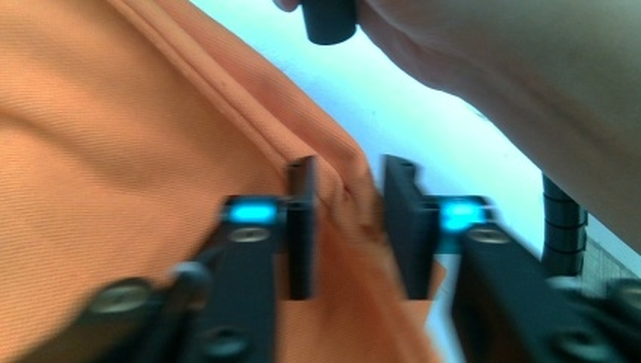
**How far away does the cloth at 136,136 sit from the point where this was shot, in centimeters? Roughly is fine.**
The camera is 11 centimeters from the cloth at 136,136.

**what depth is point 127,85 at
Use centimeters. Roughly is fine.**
Depth: 12 centimeters.

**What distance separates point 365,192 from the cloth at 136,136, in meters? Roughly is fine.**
I'd say 0.08 meters.

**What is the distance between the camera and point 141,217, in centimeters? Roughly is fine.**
Somewhere near 10 centimeters.

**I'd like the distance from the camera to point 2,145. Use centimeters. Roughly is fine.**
I'd estimate 9 centimeters.

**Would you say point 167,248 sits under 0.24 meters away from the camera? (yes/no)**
yes

